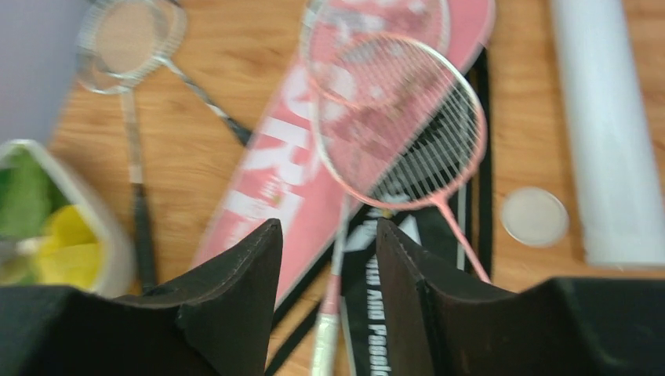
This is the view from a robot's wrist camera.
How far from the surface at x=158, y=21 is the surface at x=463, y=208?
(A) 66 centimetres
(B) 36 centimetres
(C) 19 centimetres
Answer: A
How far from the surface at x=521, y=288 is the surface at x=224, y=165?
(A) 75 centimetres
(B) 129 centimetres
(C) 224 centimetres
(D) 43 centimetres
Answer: D
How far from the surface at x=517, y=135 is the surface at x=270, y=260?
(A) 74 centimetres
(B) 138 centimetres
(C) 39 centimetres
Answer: C
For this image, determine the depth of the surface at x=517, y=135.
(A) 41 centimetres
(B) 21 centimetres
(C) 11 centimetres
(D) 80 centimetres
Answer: A
